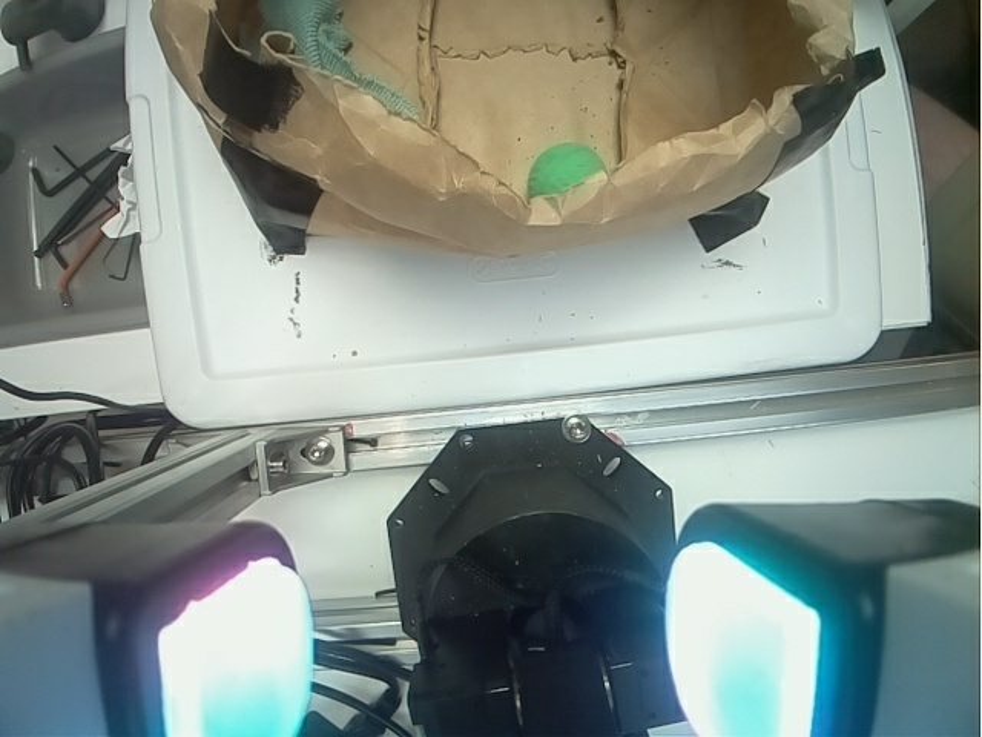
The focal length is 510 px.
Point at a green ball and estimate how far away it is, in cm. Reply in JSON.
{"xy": [563, 165], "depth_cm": 27.2}
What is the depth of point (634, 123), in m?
0.272
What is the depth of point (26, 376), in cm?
28.0
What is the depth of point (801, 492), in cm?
27.9
